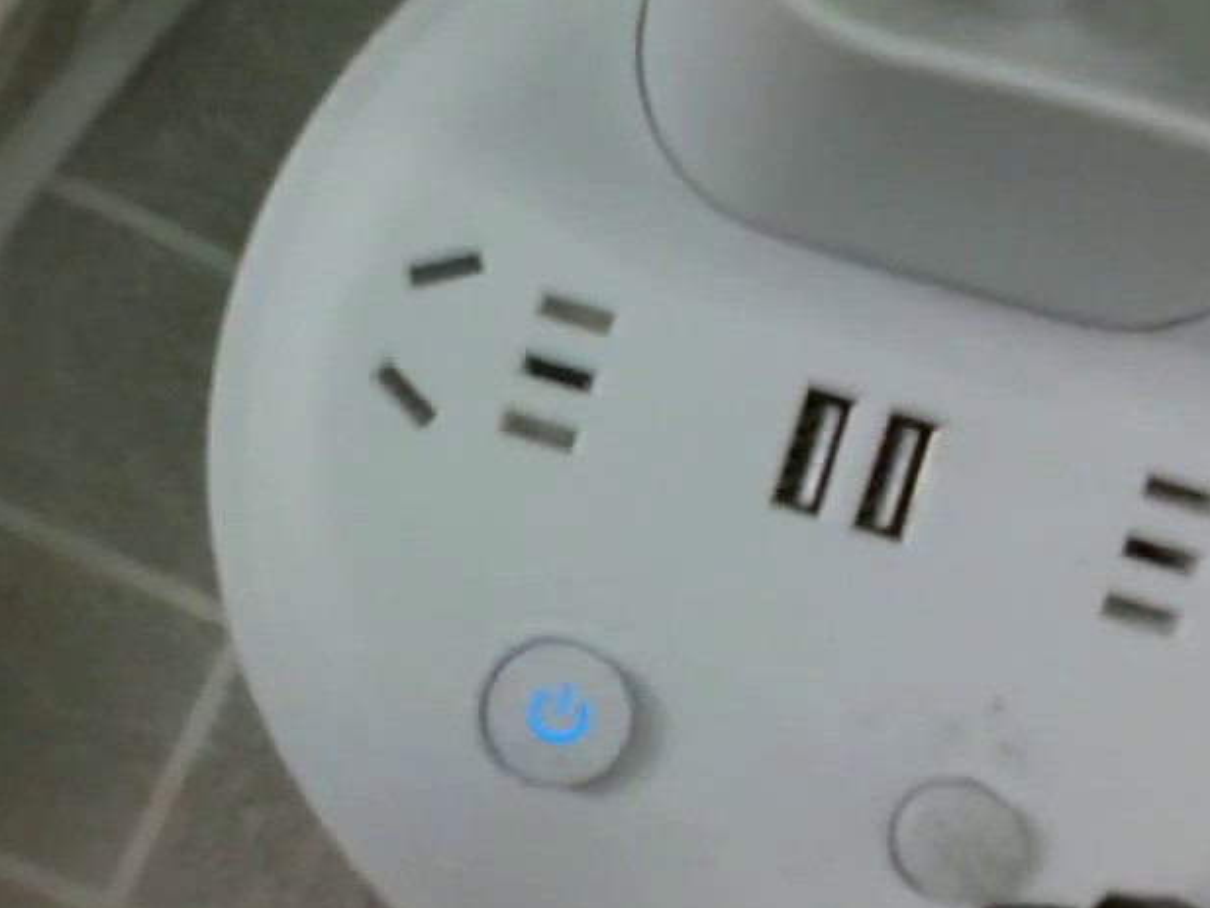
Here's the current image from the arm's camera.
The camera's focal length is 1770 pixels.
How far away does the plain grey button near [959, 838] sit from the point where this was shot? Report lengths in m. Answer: 0.178 m
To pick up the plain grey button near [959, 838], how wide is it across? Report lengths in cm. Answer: 1.5 cm
